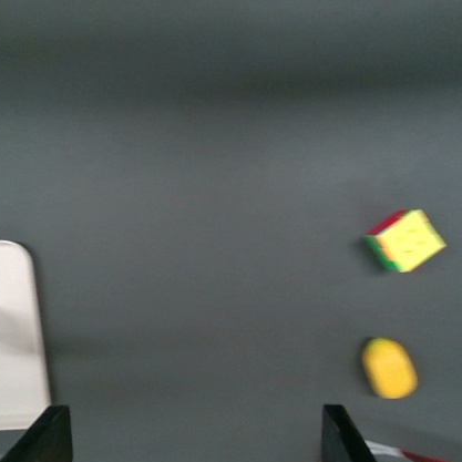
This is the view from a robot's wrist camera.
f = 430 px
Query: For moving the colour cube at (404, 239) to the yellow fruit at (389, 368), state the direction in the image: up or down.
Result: Down.
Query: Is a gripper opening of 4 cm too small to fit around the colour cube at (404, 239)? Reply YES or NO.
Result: YES.
